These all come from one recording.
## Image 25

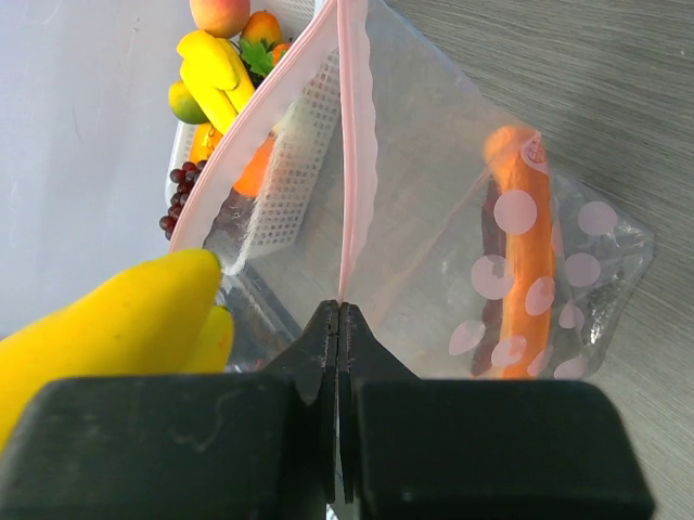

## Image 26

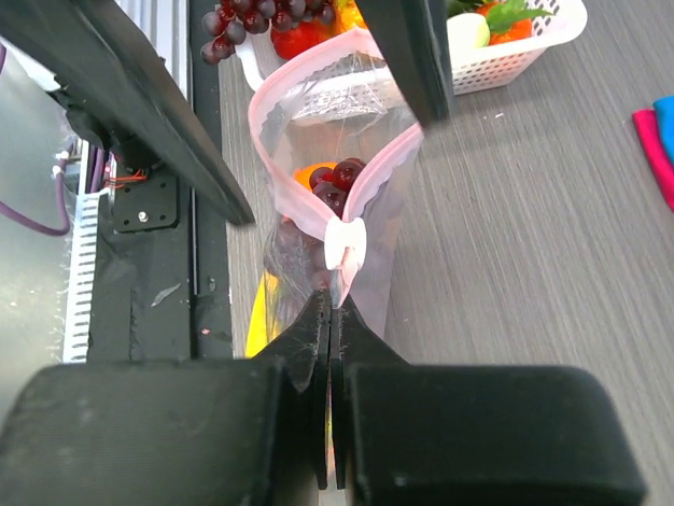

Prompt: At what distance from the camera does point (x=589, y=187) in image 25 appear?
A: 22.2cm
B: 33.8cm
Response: B

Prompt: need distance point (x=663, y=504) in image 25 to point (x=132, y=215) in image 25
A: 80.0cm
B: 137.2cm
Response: A

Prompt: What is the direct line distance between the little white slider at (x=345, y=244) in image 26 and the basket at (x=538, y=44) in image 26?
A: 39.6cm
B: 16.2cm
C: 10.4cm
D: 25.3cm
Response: A

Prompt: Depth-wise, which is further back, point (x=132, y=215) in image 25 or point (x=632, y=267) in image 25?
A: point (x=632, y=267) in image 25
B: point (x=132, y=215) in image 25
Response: B

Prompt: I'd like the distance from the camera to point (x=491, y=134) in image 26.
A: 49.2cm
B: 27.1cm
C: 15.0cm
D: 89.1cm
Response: A

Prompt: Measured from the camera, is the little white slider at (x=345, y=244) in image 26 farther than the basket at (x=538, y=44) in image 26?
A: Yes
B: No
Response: B

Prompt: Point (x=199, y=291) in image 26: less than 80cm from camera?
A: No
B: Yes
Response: B

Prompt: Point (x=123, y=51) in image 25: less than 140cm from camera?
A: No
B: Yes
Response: B

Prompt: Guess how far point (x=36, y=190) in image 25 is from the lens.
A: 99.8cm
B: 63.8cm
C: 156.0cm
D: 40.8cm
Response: B

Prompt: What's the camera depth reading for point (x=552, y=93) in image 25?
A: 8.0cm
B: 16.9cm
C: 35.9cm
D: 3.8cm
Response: C

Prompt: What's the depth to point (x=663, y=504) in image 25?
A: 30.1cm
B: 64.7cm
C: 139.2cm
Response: A

